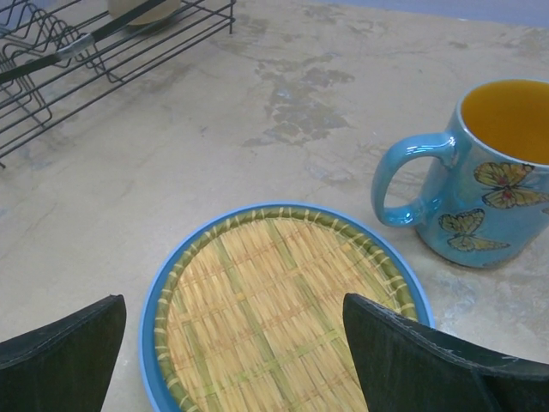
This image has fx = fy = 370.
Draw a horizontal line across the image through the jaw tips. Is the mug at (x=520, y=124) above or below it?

above

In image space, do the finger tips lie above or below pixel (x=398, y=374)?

above

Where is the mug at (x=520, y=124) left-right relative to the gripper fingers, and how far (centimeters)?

right: 20.4 centimeters

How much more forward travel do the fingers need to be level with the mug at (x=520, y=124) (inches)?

roughly 5.8 inches

